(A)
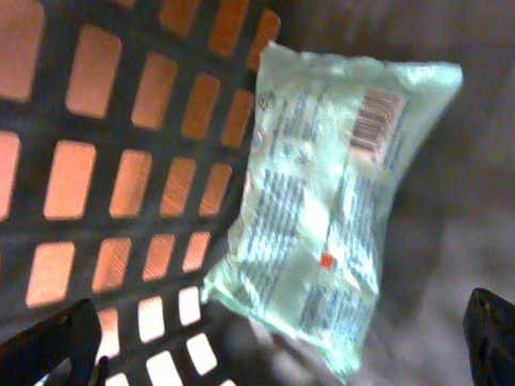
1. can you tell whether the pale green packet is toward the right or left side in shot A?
right
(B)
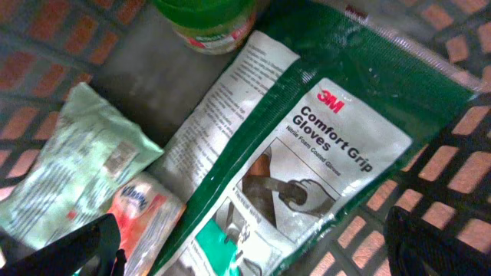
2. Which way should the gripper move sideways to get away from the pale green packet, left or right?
right
